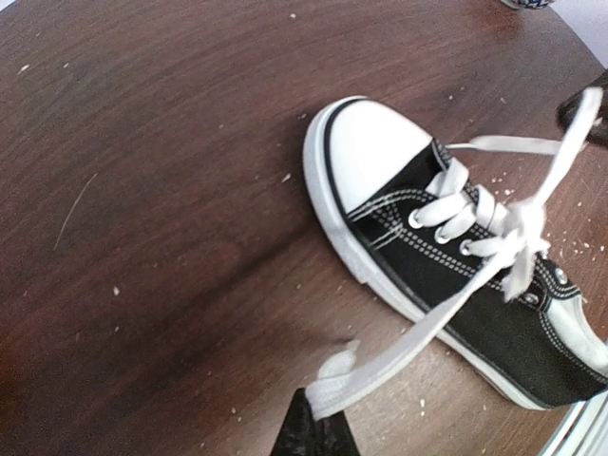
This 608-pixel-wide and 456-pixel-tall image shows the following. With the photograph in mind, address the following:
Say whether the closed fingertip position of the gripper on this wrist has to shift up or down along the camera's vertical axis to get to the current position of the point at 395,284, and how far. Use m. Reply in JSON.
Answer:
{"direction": "up", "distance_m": 0.029}

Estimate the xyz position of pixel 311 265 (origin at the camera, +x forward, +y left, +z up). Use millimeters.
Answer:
(180, 1, -16)

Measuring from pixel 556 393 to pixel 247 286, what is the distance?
8.24 inches

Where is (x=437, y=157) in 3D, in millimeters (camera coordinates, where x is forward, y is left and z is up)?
(157, -66, 43)

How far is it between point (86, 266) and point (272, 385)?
12.8 centimetres

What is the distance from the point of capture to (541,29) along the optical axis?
0.32 meters

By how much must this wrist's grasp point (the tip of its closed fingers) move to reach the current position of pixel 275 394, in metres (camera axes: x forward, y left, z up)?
(0.066, 0.021, -0.032)

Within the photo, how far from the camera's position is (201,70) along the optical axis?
20.2 cm

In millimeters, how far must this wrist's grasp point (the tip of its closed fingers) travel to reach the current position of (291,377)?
75

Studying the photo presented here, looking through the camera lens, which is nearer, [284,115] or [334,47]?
[284,115]

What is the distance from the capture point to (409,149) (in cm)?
15.8

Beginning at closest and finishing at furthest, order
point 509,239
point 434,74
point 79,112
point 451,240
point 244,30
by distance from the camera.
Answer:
point 509,239, point 451,240, point 79,112, point 244,30, point 434,74

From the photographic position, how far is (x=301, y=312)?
173 mm

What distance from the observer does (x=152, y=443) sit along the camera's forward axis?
0.14 m

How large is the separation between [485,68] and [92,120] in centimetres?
34.7

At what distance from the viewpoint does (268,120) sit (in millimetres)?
199

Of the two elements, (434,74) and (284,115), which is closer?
(284,115)

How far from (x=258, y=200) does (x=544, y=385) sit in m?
0.21

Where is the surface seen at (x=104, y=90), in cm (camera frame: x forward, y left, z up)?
(18.6, 15.4, 10.9)

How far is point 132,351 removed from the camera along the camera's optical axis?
15.1 cm

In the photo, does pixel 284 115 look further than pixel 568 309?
Yes

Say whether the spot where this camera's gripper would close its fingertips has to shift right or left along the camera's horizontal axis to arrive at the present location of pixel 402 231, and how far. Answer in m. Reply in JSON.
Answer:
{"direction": "right", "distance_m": 0.044}

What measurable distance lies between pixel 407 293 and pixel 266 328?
77 mm

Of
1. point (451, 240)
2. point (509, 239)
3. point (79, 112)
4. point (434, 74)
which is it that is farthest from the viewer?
point (434, 74)

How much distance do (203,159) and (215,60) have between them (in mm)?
86

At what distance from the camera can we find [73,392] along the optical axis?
137mm

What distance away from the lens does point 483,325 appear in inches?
6.17
